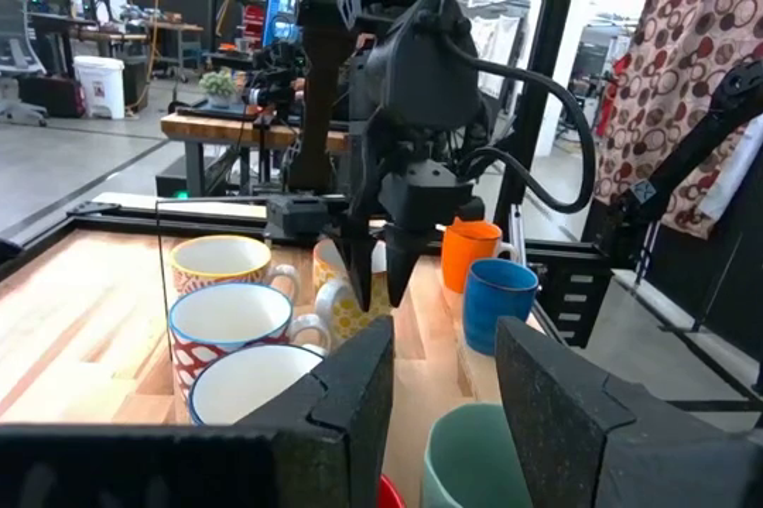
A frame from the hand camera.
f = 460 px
fingertip closer (the yellow-rimmed mug near (219, 258) or the blue mug near (489, 297)): yellow-rimmed mug
side offset the teal-green mug near (474, 473) (cm): 3 to the right
the teal-green mug near (474, 473) offset above or below gripper aim (wrist camera) (cm): 18 down
